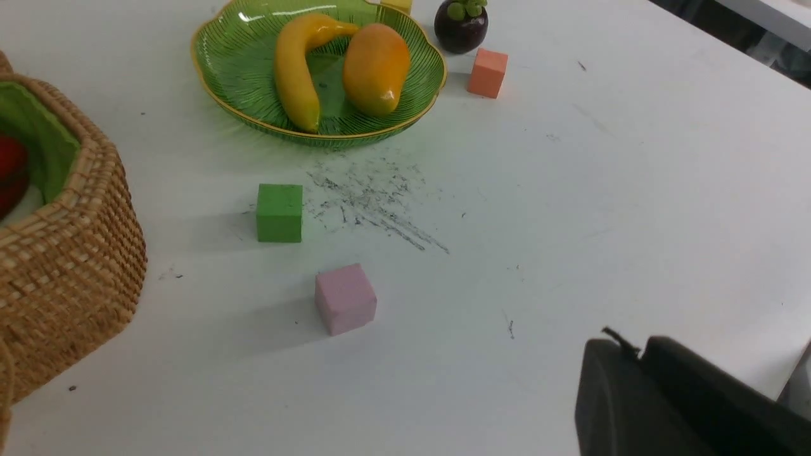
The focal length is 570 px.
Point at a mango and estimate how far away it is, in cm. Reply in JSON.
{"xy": [376, 59], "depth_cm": 55.9}
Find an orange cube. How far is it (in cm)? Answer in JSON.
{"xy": [491, 61], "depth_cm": 63.8}
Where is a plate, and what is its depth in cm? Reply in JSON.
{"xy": [235, 38], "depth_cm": 60.2}
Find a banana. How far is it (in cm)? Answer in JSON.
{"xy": [313, 29], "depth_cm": 59.5}
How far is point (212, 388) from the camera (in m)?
0.386
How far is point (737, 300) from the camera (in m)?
0.531
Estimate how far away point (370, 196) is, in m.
0.534
